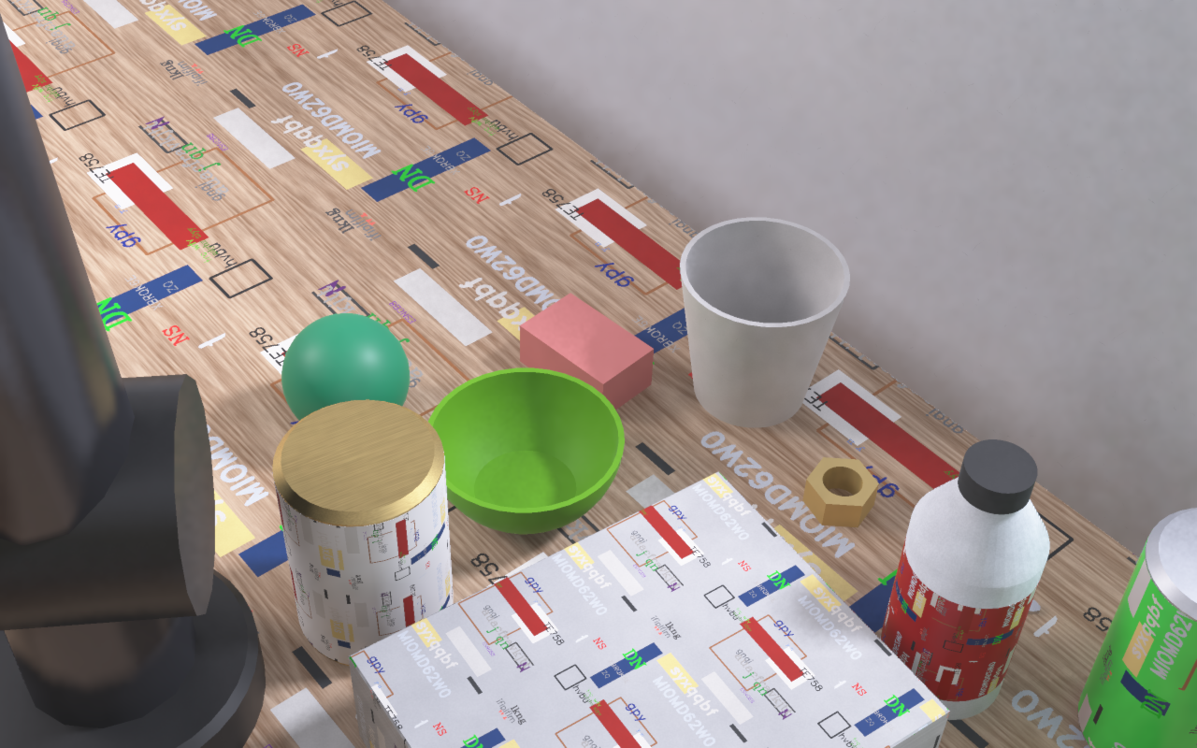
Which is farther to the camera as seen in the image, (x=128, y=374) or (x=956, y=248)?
(x=956, y=248)

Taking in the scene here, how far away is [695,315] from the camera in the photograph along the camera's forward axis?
79.2cm

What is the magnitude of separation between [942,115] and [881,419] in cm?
20.1

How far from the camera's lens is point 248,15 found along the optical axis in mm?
1125

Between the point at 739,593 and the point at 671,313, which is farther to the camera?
the point at 671,313

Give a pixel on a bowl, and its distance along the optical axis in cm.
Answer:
(527, 449), 81.4 cm

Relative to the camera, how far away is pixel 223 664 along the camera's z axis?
0.675 m

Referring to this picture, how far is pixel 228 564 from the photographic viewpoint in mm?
759

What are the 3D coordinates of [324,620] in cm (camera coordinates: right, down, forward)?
(-12.3, 11.1, 69.4)

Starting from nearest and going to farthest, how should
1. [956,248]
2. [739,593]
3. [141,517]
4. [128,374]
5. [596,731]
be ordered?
[141,517] < [596,731] < [739,593] < [128,374] < [956,248]

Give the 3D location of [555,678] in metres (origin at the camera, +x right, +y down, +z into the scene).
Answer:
(-0.018, 0.127, 0.642)

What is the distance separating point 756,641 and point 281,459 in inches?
8.60

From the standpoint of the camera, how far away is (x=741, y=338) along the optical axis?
2.552 feet

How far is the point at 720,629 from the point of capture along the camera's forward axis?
2.174 ft

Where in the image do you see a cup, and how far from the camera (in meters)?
(758,289), 0.853 meters

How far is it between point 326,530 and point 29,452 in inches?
6.07

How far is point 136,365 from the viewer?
33.81 inches

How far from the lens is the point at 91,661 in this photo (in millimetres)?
619

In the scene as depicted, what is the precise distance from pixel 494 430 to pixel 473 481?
31mm
